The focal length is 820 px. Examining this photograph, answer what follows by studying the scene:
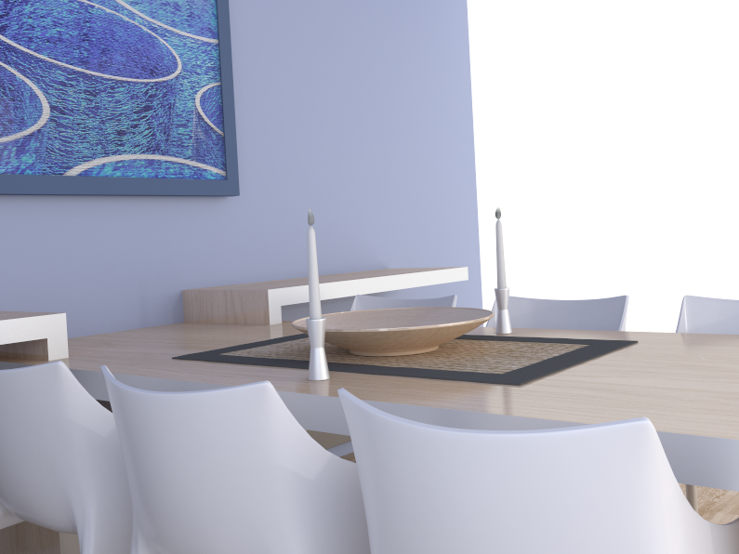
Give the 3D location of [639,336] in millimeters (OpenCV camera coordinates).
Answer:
(672, 147, 2073)

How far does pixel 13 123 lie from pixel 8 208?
27 centimetres

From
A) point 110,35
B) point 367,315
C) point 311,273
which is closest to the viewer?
point 311,273

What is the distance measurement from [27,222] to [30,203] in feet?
0.21

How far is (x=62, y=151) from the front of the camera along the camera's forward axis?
2649 mm

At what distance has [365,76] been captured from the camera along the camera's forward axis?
157 inches

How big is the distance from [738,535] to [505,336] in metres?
1.12

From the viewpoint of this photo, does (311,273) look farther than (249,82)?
No

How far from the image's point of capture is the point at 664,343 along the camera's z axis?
192 centimetres

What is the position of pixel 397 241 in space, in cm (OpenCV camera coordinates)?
(14, -18, 418)

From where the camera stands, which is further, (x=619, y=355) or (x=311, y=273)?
(x=619, y=355)

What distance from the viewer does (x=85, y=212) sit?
9.16ft

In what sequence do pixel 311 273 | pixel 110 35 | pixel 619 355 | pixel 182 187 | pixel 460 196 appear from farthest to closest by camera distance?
pixel 460 196 > pixel 182 187 > pixel 110 35 > pixel 619 355 > pixel 311 273

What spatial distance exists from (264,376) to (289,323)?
1129mm

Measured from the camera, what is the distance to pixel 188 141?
305cm

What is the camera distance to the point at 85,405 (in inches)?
64.5

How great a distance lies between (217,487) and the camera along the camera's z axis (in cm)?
130

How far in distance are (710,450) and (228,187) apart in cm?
241

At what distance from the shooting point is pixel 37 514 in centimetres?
172

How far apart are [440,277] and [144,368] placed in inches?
75.3

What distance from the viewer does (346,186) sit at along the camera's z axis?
3.87m

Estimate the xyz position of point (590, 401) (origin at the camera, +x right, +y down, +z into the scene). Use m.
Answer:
(0.36, 0.20, 1.34)
